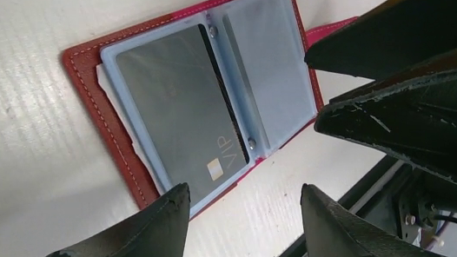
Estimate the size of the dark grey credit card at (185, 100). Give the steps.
Actual span ≈ 8.4 cm
Endpoints: (158, 40), (222, 182)
Span in the image = √((222 - 158)² + (182 - 40)²) = 156 px
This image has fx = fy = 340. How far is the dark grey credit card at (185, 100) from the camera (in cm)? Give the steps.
Distance = focal length × actual span / span in the image = 340 × 8.4 / 156 = 18.3 cm
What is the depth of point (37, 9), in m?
0.134
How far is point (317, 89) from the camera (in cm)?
26.3
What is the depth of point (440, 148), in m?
0.142
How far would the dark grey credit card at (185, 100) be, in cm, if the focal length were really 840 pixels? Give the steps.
Distance = focal length × actual span / span in the image = 840 × 8.4 / 156 = 45.2 cm
